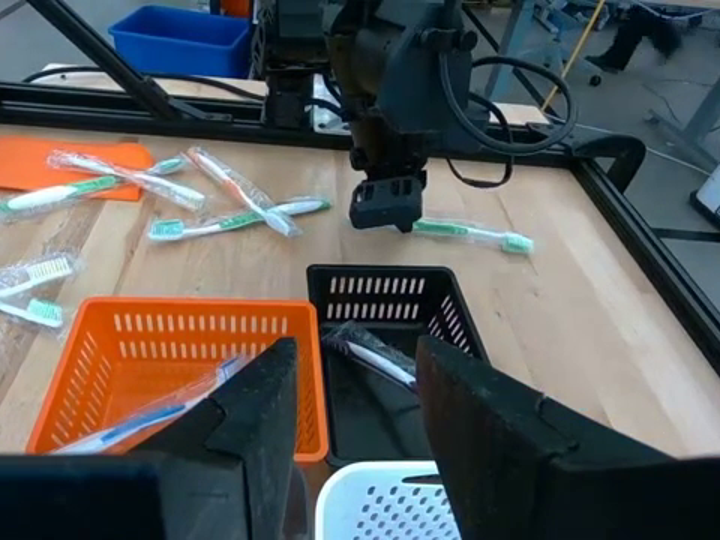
The black basket @ (389, 293): left or right of the hand?
right
Tell me how far into the scene the black basket @ (389, 293) sits, measured from the camera.
approximately 37.5 cm
